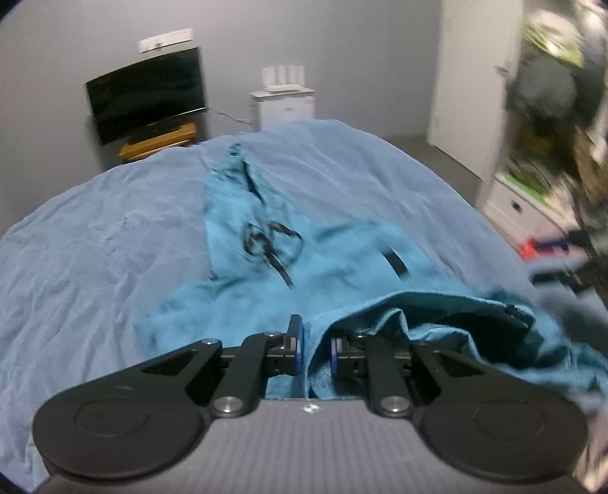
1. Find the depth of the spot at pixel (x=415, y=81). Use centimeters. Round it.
Approx. 214 cm.
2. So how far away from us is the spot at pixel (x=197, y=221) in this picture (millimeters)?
Approx. 693 mm.
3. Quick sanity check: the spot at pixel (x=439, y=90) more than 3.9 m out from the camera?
Nope.
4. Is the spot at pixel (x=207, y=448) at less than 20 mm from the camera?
Nope.
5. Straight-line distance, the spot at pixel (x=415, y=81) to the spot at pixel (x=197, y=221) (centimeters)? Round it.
Approx. 247 cm.
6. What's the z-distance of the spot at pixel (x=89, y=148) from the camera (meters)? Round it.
Approx. 1.57 m.
